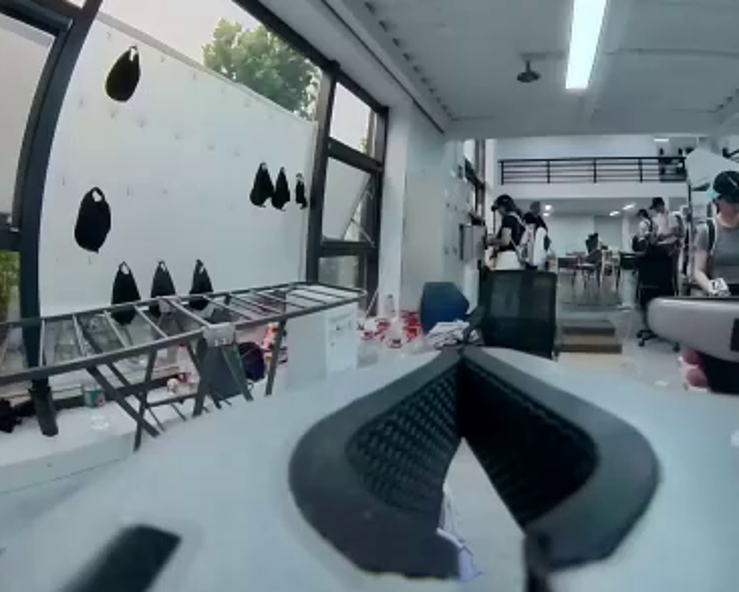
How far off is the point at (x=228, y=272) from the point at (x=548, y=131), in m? Estimated: 3.72m.
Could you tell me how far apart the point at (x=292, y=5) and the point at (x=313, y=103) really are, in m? approx 0.75m
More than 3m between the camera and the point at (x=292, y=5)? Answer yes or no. No
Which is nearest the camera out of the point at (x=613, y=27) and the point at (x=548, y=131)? It's the point at (x=613, y=27).
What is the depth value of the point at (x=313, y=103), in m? 2.04m.
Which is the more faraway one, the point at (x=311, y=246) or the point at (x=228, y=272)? The point at (x=311, y=246) is deeper.
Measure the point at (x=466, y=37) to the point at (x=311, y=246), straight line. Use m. My estimate is 2.10m.
